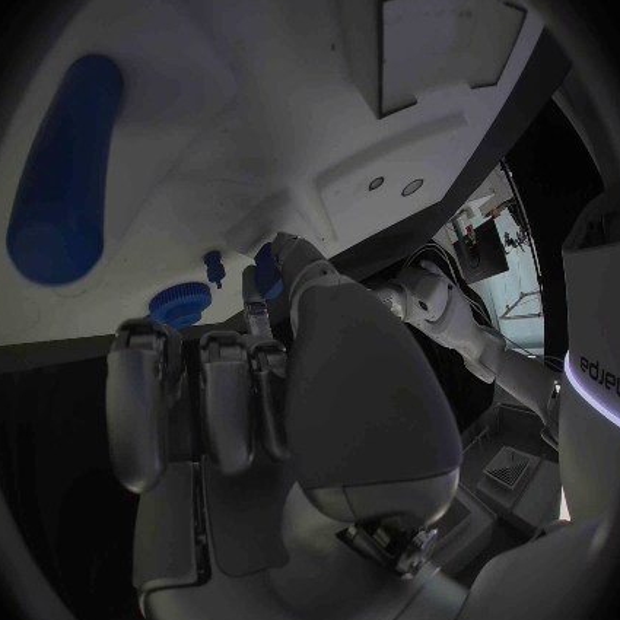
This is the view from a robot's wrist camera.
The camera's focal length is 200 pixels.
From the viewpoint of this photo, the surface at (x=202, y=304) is 6.8 inches away.
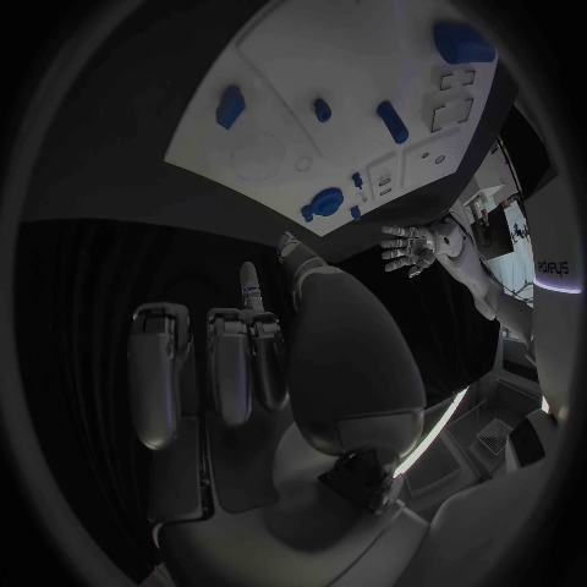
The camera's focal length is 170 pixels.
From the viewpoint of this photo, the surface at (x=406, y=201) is 13.6 inches away.
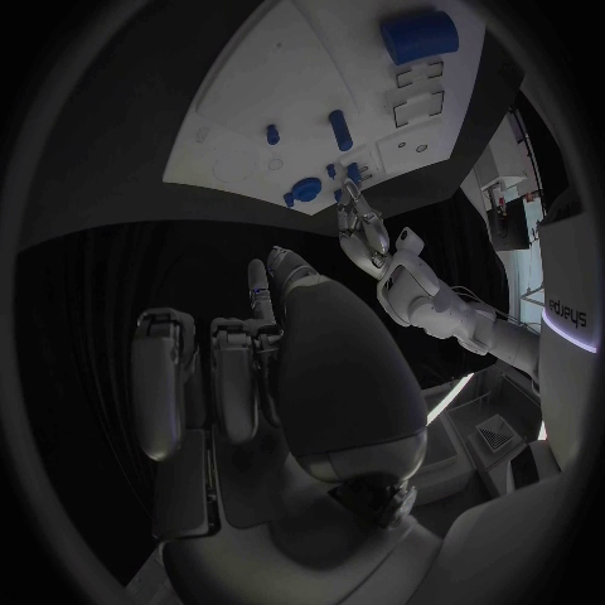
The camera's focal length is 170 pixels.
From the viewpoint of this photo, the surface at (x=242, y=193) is 10.8 inches away.
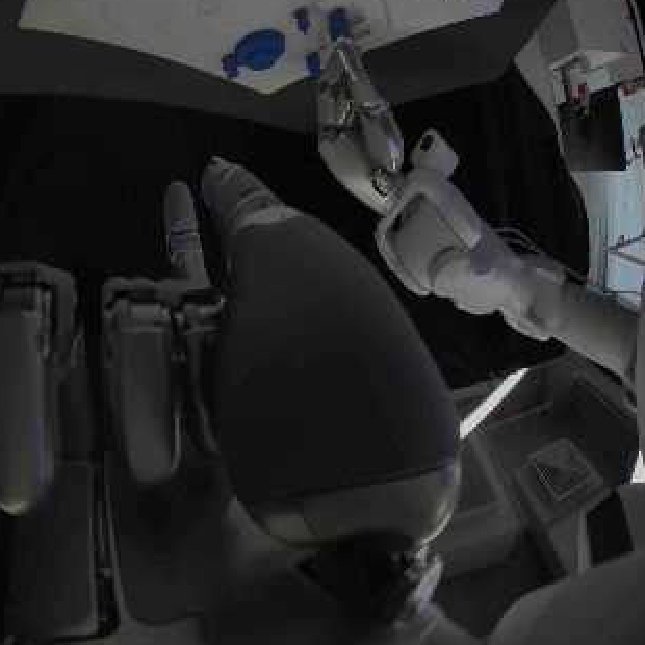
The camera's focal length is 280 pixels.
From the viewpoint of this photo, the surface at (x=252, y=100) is 16.7 inches away.
